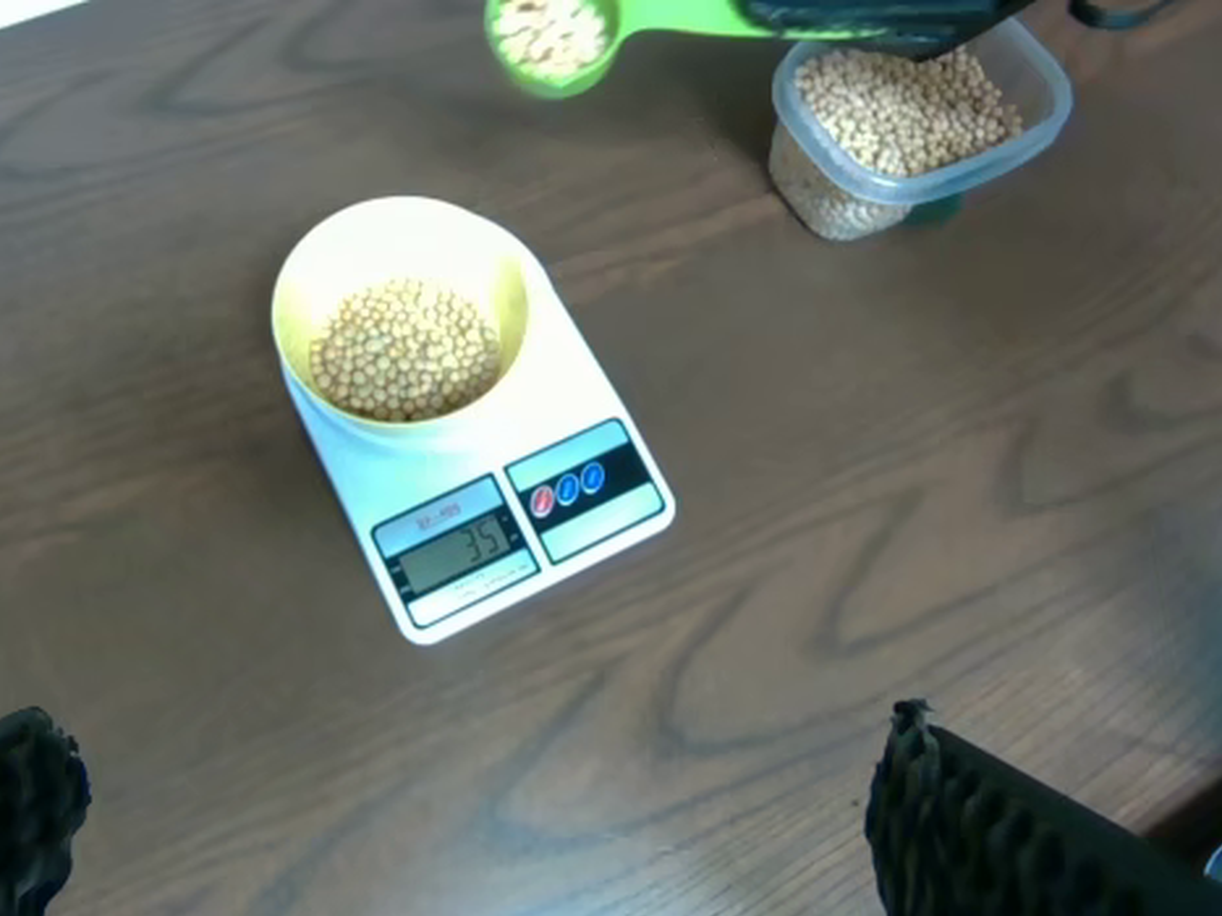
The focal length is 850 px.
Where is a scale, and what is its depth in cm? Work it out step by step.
Pixel: (506, 493)
Opposite edges: (356, 204), (548, 588)
Size in the image = sqrt((548 - 356)^2 + (588 - 204)^2) = 429 px
Physical size: about 20.5 cm
Distance from the camera = focal length * physical size / size in the image = 850 * 20.5 / 429 = 40.6 cm
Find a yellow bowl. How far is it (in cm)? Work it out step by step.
Pixel: (401, 236)
Opposite edges: (281, 271), (517, 356)
Size in the image = sqrt((517 - 281)^2 + (356 - 271)^2) = 251 px
Physical size: about 11.8 cm
Distance from the camera = focal length * physical size / size in the image = 850 * 11.8 / 251 = 40.0 cm
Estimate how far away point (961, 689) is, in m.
0.421
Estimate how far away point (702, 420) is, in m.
0.466
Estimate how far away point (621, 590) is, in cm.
43.0
